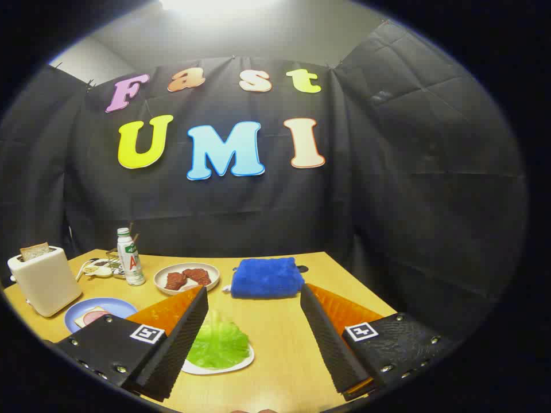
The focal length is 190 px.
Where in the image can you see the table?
[286,366]

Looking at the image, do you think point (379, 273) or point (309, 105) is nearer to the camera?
point (379, 273)

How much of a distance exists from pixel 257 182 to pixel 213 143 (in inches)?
11.46

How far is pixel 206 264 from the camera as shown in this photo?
56.7 centimetres

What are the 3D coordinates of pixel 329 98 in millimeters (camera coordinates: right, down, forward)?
(317, -681, 826)

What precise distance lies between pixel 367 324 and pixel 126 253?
575mm

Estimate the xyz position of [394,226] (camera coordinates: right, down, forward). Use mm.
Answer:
(474, 86, 618)

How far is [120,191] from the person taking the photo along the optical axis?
647mm

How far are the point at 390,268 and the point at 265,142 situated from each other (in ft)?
2.73

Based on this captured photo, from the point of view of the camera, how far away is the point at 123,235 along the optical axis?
0.39m

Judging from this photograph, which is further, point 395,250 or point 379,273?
point 379,273

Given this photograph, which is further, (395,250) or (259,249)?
(259,249)

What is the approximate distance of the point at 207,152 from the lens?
0.76 metres

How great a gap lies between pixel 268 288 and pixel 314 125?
82.8 centimetres

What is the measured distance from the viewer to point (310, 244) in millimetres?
826

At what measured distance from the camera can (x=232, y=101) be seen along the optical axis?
2.515 feet

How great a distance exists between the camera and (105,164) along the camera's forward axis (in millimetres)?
609

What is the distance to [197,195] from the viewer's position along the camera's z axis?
0.76m
